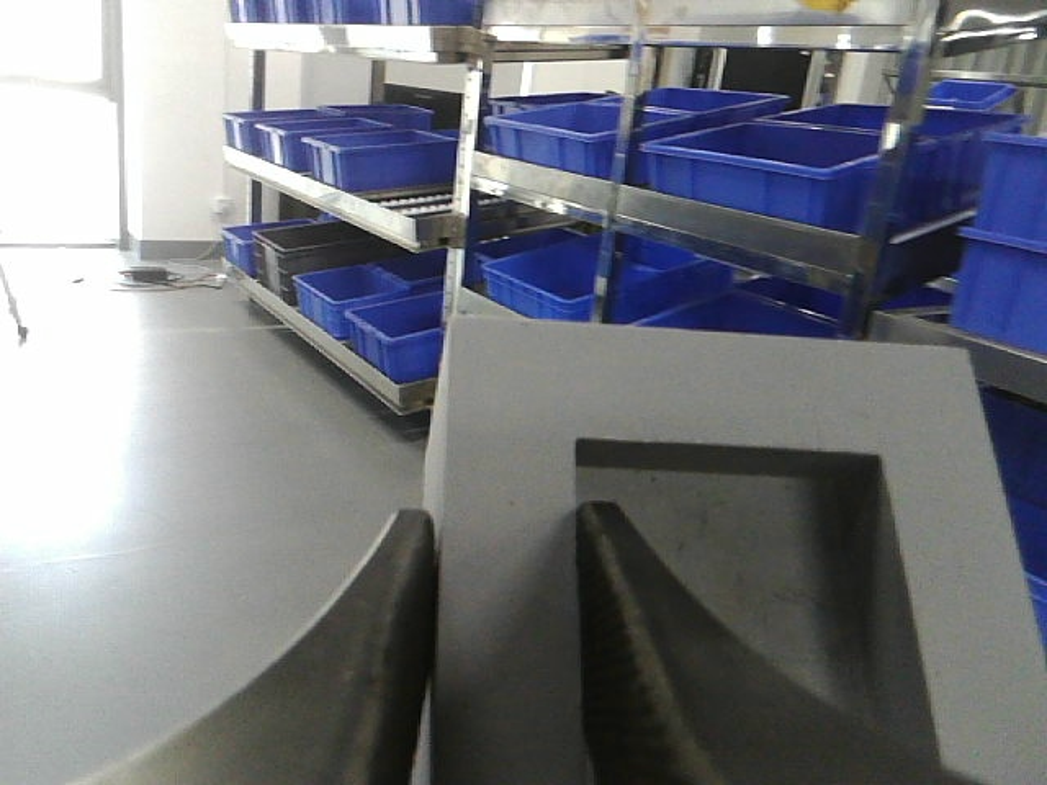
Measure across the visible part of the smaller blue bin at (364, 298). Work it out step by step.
True span ~ 43.9 cm
Edges: (300, 310), (406, 291)
Apparent span = sqrt((406 - 300)**2 + (310 - 291)**2) = 108 px
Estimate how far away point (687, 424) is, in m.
0.13
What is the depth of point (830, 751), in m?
0.06
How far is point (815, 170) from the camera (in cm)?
139.4
